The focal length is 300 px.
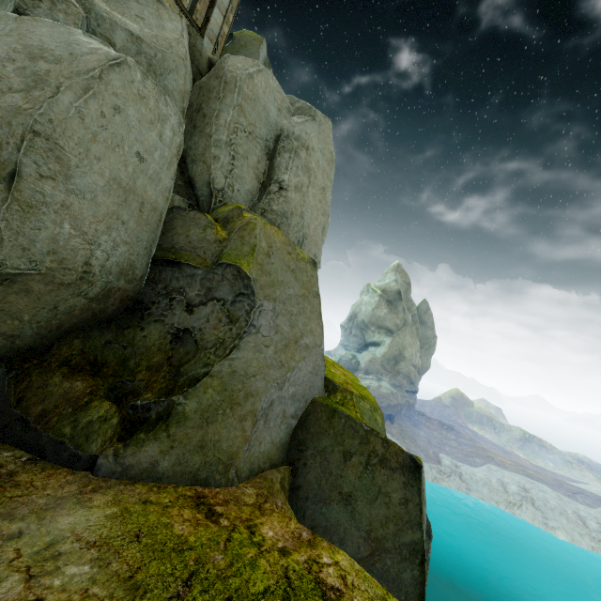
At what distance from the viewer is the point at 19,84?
4.88 m

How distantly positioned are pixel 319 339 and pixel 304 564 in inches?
219

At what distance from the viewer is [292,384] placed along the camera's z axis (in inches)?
320

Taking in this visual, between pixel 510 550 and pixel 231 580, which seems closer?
pixel 231 580

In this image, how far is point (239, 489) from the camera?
5961mm

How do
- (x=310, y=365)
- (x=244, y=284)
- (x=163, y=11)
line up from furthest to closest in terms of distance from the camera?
1. (x=163, y=11)
2. (x=310, y=365)
3. (x=244, y=284)

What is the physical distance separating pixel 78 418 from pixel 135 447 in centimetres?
118

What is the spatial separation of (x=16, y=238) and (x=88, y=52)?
145 inches

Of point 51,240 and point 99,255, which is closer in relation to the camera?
point 51,240

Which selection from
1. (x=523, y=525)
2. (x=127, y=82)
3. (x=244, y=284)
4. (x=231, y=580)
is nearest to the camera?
(x=231, y=580)

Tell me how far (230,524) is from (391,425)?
44.4m

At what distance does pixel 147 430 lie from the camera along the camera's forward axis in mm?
5730

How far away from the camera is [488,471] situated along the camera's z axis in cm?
4006

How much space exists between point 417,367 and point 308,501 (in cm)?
5286

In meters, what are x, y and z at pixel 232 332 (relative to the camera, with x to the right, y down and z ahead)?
(-1.68, 0.80, 7.42)

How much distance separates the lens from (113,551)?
150 inches

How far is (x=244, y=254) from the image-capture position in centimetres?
810

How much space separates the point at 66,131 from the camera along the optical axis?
4.98m

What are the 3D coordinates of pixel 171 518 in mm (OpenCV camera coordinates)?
(-2004, 3389, 4664)

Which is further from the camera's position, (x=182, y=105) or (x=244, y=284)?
(x=182, y=105)

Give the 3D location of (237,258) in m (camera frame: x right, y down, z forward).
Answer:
(-1.67, -1.10, 7.93)

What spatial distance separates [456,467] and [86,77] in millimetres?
50679

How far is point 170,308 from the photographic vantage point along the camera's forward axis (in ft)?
25.1
